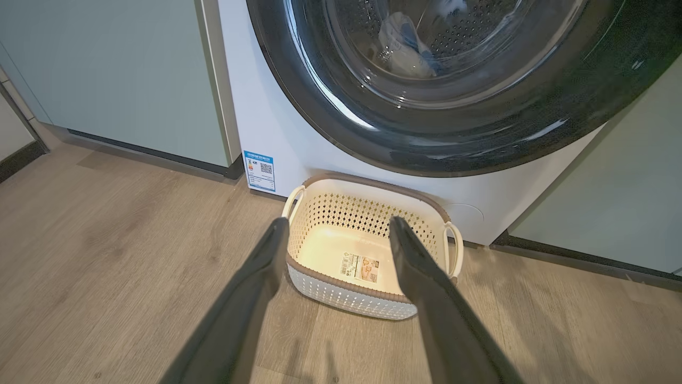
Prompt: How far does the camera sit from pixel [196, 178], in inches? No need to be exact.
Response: 28 in

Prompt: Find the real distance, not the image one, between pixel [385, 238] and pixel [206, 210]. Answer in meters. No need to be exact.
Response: 0.43 m

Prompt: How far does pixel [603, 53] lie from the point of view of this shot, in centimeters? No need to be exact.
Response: 27 cm

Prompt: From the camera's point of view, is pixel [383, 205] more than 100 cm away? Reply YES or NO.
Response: NO

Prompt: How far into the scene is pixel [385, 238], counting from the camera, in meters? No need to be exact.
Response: 0.60 m

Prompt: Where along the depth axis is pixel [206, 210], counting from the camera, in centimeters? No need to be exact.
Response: 63 cm

